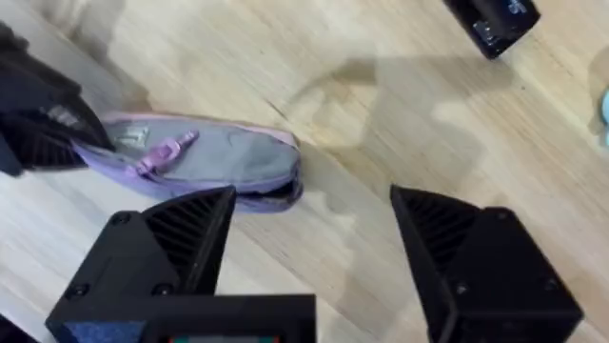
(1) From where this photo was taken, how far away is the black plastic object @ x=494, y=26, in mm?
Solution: 292mm
